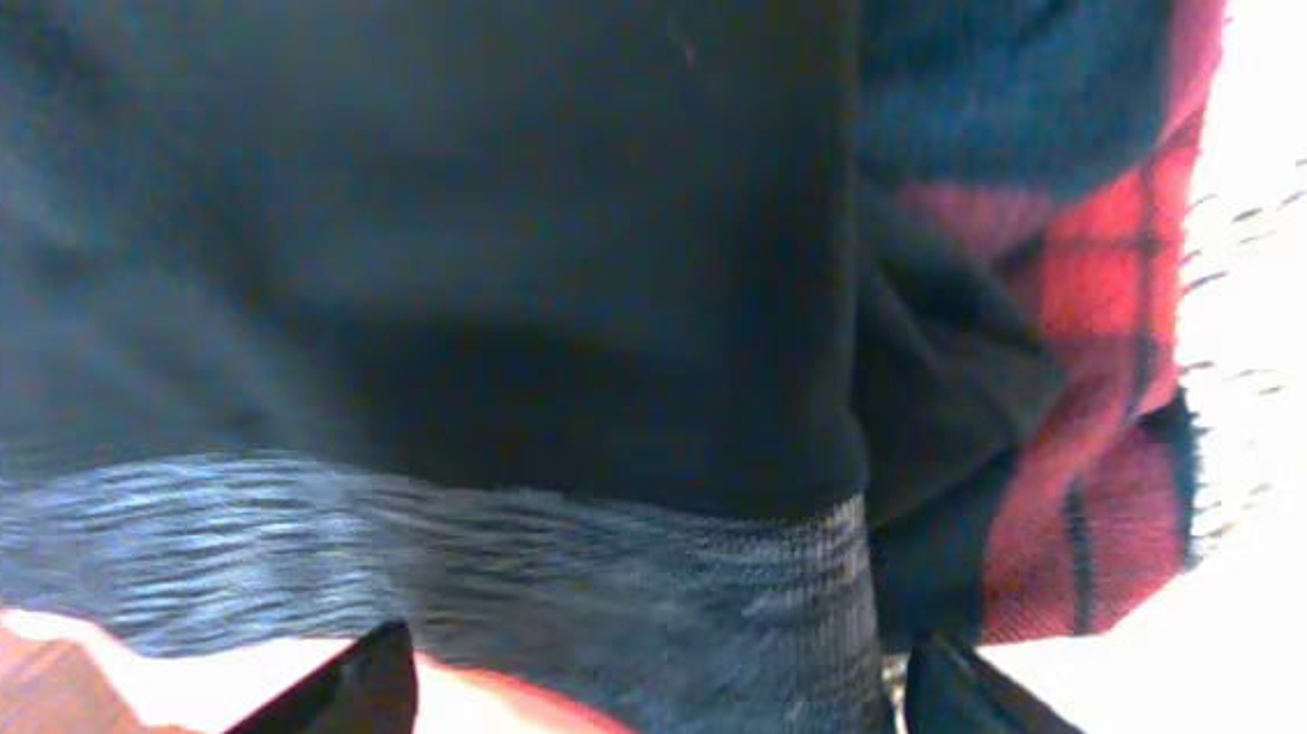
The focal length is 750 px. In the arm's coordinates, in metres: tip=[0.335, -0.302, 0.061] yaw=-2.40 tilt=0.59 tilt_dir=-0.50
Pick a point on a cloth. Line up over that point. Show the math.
Cloth: pixel (432, 356)
Spot straight below the gripper: (665, 680)
Gap right in the picture ≈ -0.032 m
Gap up in the picture ≈ 0.042 m
Picture right, in the arm's axes = (cos(yaw), sin(yaw)) = (cos(-2.40), sin(-2.40)) = (-0.737, -0.675)
Picture up, in the arm's axes = (-sin(yaw), cos(yaw)) = (0.675, -0.737)
Move = gap right × picture right + gap up × picture up = -0.032 × (-0.737, -0.675) + 0.042 × (0.675, -0.737) = (0.052, -0.009) m
Goal = tip + move = (0.335, -0.302) + (0.052, -0.009) = (0.387, -0.311) m
Length of the move = √(0.052² + (-0.009)²) = 0.053 m
Lined up to begin with (within 0.02 m)? 0.053 ≥ 0.02, so no
